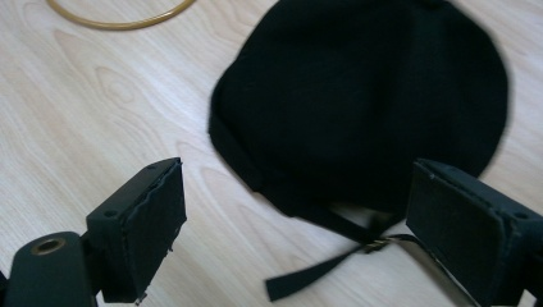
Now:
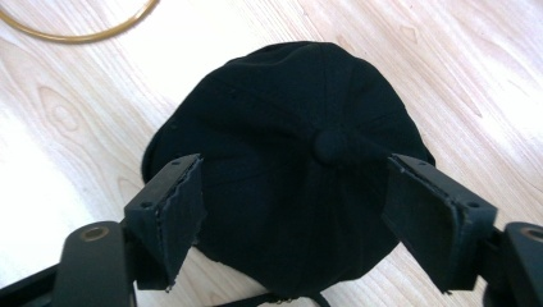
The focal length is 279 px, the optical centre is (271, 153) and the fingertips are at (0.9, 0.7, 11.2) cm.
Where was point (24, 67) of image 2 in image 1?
[83, 52]
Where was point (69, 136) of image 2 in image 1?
[126, 107]
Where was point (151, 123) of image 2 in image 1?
[206, 88]
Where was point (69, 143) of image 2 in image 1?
[126, 114]
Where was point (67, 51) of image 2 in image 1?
[122, 37]
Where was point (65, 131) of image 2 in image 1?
[122, 103]
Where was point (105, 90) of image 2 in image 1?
[159, 64]
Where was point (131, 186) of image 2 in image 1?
[190, 148]
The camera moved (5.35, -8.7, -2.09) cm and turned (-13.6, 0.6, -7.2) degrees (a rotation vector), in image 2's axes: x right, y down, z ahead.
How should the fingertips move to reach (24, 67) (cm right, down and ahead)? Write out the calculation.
Match in image 1: (83, 52)
Lens distortion: small
Corrected for the turn = (83, 52) rotated by (13.6, -0.6, 7.2) degrees = (73, -61)
Parallax in y = -61 - 67 = -128 px
Pixels from centre = -61 - 153 = -214 px
Depth = (focal length * move down - pixels from centre * move ahead) / parallax = (279 * (-8.7) - (-214) * (-2.09)) / (-128) = (-2427.3 - 447.26) / (-128) = -2874.56 / (-128) = 22.5 cm
Right of the camera = (x - centre x) * depth / focal length = (24 - 271) * 22.5 / 279 = -19.9 cm
Down from the camera = (y - centre y) * depth / focal length = (67 - 153) * 22.5 / 279 = -6.9 cm
Offset = (right, down, depth) - fingertips = (-19.9, -6.9, 22.5) - (0.9, 0.7, 11.2) = (-20.8, -7.6, 11.3) cm
If I closed now, would that point be between the fingertips? no
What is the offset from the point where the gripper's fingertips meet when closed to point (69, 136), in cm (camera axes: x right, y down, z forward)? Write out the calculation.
Match in image 1: (126, 107)
Lens distortion: small
Corrected for the turn = (126, 107) rotated by (13.6, -0.6, 7.2) degrees = (122, 14)
Parallax in y = 14 - 136 = -122 px
Pixels from centre = 14 - 153 = -139 px
Depth = (focal length * move down - pixels from centre * move ahead) / parallax = (279 * (-8.7) - (-139) * (-2.09)) / (-122) = (-2427.3 - 290.51) / (-122) = -2717.81 / (-122) = 22.3 cm
Right of the camera = (x - centre x) * depth / focal length = (69 - 271) * 22.3 / 279 = -16.1 cm
Down from the camera = (y - centre y) * depth / focal length = (136 - 153) * 22.3 / 279 = -1.4 cm
Offset = (right, down, depth) - fingertips = (-16.1, -1.4, 22.3) - (0.9, 0.7, 11.2) = (-17.0, -2.1, 11.1) cm
If I closed now, would that point be between the fingertips? no
